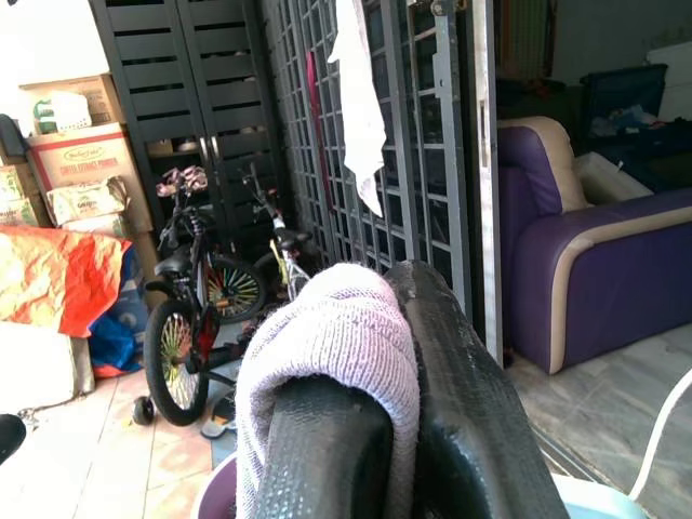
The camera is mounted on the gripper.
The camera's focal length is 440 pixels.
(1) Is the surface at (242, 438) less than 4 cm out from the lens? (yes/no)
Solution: no
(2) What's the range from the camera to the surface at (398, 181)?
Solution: 124.8 cm
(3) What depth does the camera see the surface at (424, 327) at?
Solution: 7.2 cm
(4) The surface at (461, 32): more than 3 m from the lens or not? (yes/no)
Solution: no
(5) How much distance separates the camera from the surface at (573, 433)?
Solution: 109.0 cm
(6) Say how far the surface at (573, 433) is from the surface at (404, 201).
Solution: 72.8 cm
